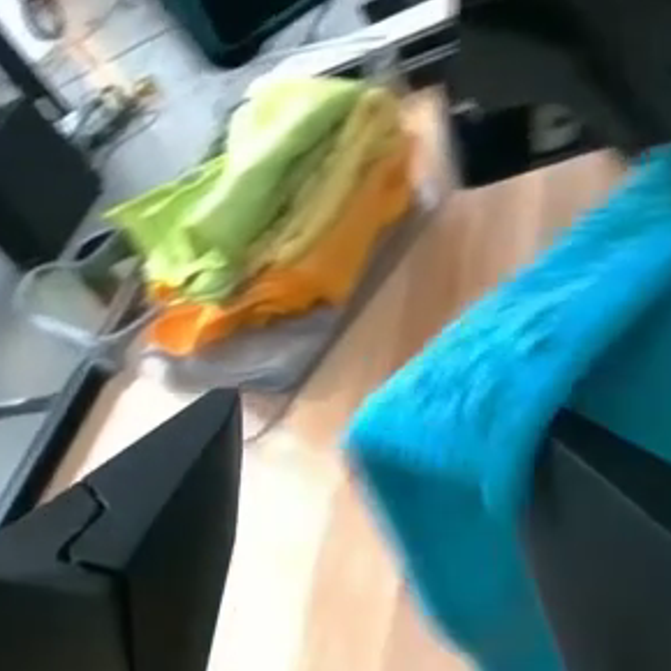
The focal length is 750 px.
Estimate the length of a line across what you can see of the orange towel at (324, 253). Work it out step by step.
True size ≈ 17.8 cm
Edges: (187, 353), (413, 189)
Apparent size = sqrt((413 - 187)^2 + (353 - 189)^2) = 279 px
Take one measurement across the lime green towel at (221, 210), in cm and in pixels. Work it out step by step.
True size ≈ 17.8 cm
Edges: (146, 271), (358, 99)
Apparent size = sqrt((358 - 146)^2 + (271 - 99)^2) = 273 px
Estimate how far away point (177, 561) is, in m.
0.072
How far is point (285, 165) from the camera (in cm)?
42.6
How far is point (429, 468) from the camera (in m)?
0.101
